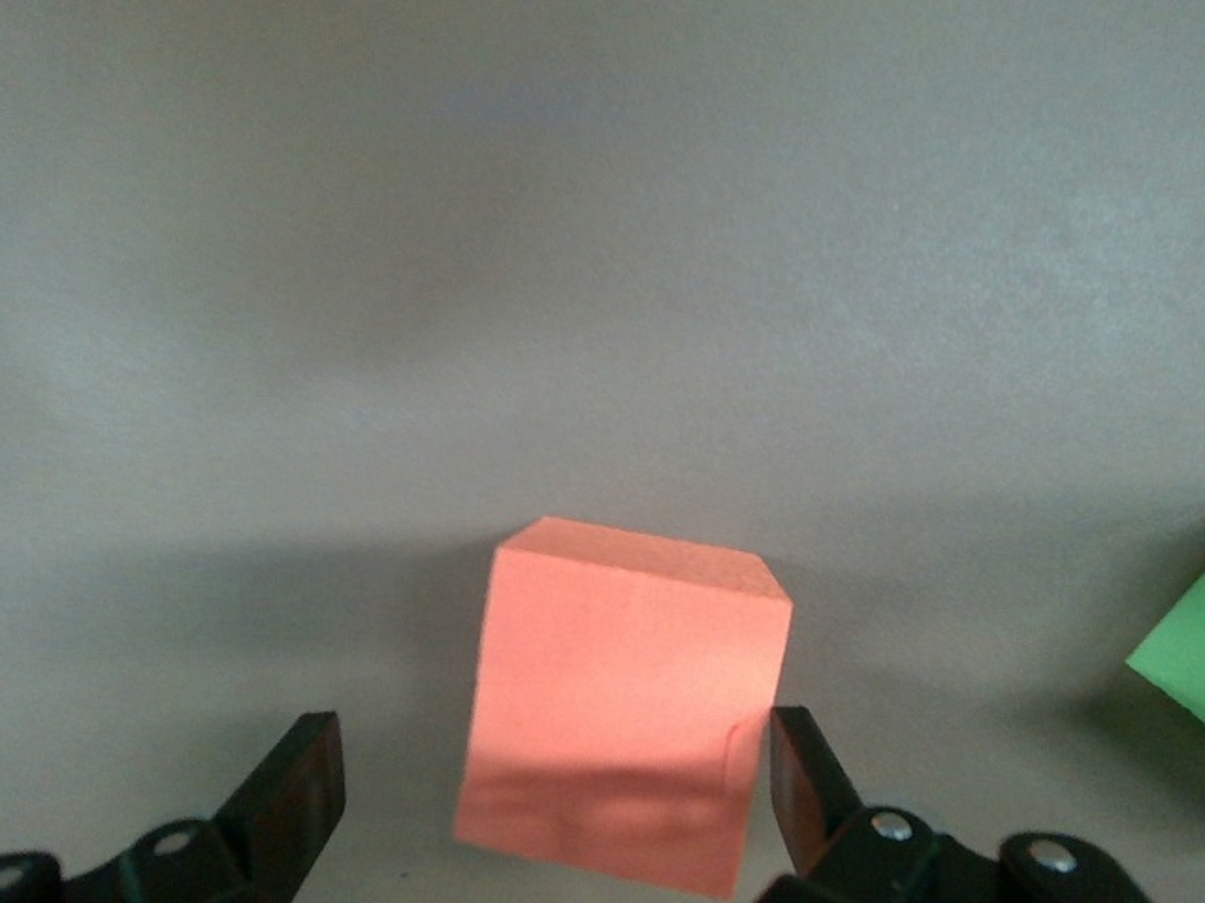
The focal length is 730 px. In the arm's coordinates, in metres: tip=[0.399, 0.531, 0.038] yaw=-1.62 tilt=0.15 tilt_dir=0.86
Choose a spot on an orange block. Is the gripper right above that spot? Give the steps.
Orange block: at (633, 648)
Where the gripper would land: (559, 719)
Offset right in the picture ~ 0.018 m
Offset up in the picture ~ 0.021 m
Picture right, in the arm's axes = (cos(yaw), sin(yaw)) = (cos(-1.62), sin(-1.62)) = (-0.049, -0.999)
Picture up, in the arm's axes = (-sin(yaw), cos(yaw)) = (0.999, -0.049)
Move = offset right * picture right + offset up * picture up = 0.018 * (-0.049, -0.999) + 0.021 * (0.999, -0.049) = (0.020, -0.019) m
Goal = tip + move = (0.399, 0.531) + (0.020, -0.019) = (0.419, 0.512) m
Length of the move = sqrt(0.020**2 + (-0.019)**2) = 0.028 m
Lined up (within 0.02 m)? 0.028 >= 0.02, so no
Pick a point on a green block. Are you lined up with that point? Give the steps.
Green block: at (1170, 657)
Where the gripper would land: (559, 719)
Offset right in the picture ~ 0.150 m
Offset up in the picture ~ 0.006 m
Picture right, in the arm's axes = (cos(yaw), sin(yaw)) = (cos(-1.62), sin(-1.62)) = (-0.049, -0.999)
Picture up, in the arm's axes = (-sin(yaw), cos(yaw)) = (0.999, -0.049)
Move = offset right * picture right + offset up * picture up = 0.150 * (-0.049, -0.999) + 0.006 * (0.999, -0.049) = (-0.001, -0.150) m
Goal = tip + move = (0.399, 0.531) + (-0.001, -0.150) = (0.398, 0.381) m
Length of the move = sqrt((-0.001)**2 + (-0.150)**2) = 0.150 m
Lined up (within 0.02 m)? 0.150 >= 0.02, so no
